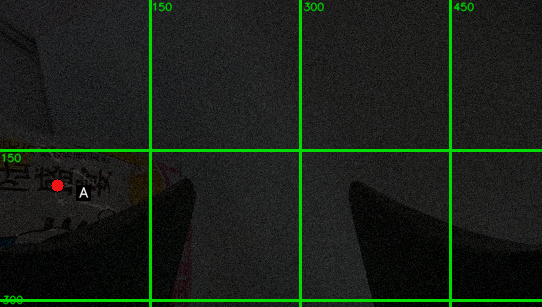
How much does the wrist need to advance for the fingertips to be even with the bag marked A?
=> 4.0 cm.
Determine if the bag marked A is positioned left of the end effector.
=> Yes.
